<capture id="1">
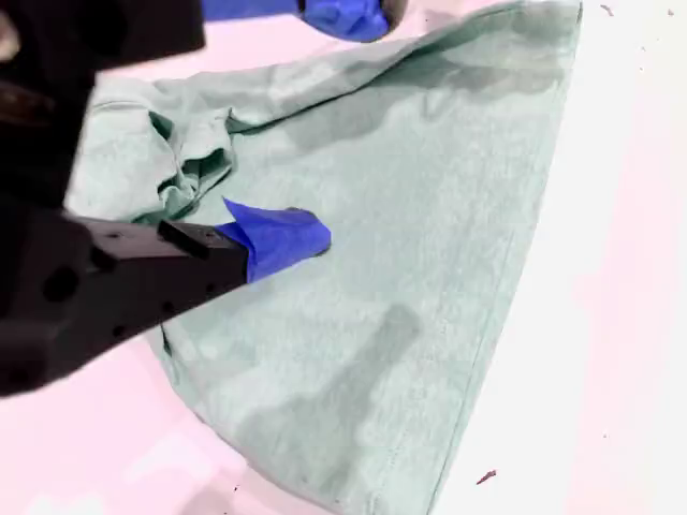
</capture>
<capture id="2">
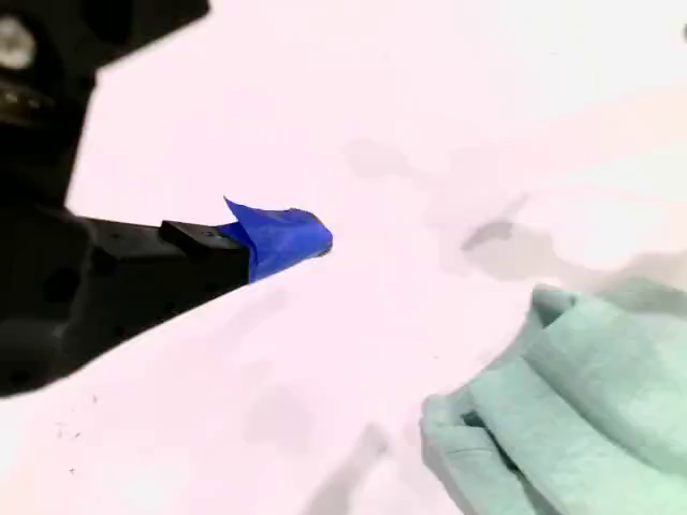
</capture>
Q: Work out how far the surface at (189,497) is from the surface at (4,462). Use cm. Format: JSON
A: {"answer_cm": 12.3}
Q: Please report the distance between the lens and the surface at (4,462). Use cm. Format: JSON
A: {"answer_cm": 24.6}
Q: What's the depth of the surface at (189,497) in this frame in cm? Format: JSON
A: {"answer_cm": 19.8}
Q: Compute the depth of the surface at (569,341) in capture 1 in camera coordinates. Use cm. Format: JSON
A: {"answer_cm": 15.3}
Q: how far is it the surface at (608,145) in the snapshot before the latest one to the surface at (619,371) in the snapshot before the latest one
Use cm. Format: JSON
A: {"answer_cm": 9.3}
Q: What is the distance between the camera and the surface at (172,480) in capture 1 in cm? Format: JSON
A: {"answer_cm": 17.0}
